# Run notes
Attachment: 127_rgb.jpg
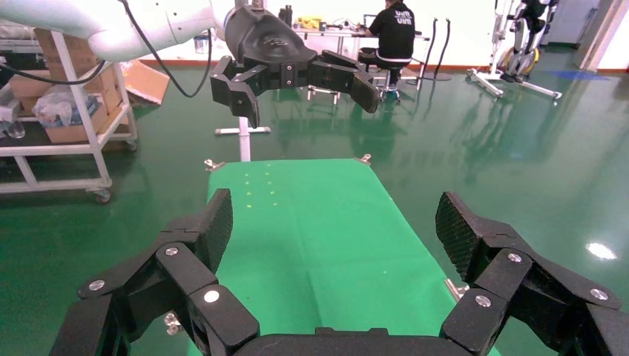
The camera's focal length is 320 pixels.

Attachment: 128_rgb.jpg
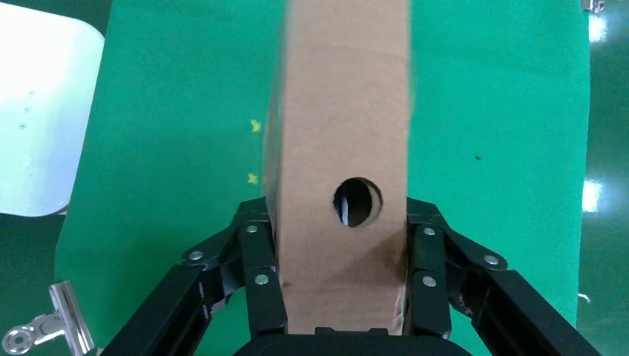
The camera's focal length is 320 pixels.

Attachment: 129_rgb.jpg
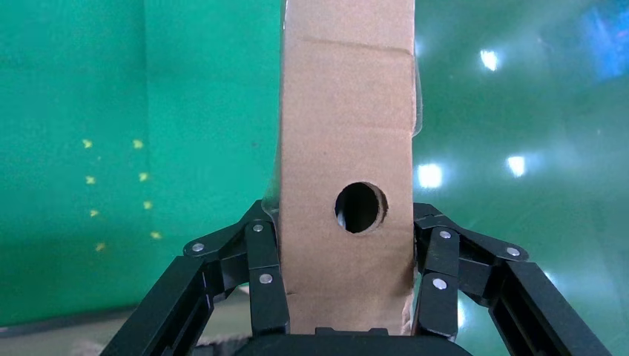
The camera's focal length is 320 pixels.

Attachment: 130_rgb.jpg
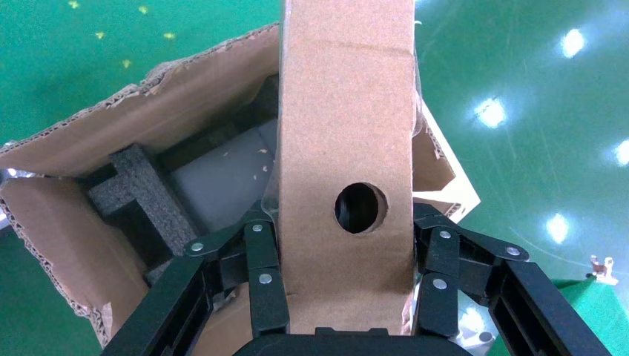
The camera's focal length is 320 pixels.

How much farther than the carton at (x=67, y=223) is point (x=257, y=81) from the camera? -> About 139 millimetres
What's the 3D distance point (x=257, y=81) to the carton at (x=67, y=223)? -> About 314 millimetres
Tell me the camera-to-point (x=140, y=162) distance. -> About 451 millimetres
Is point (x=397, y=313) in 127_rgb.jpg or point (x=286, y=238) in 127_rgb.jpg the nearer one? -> Point (x=397, y=313) in 127_rgb.jpg
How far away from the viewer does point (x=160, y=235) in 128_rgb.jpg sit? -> About 317 millimetres
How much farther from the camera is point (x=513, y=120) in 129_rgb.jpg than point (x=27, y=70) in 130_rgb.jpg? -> 336 millimetres
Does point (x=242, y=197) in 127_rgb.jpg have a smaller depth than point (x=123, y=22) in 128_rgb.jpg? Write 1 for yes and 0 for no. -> 0
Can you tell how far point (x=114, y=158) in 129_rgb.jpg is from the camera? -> About 510 millimetres
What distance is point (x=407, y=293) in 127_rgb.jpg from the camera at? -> About 856 millimetres
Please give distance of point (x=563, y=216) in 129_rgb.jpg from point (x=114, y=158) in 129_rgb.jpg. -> About 986 millimetres
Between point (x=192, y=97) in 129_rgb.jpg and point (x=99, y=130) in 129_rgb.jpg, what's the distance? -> About 155 millimetres
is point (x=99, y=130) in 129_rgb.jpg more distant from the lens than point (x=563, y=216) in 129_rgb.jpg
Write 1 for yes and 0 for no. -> 0
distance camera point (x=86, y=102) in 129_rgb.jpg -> About 511 millimetres
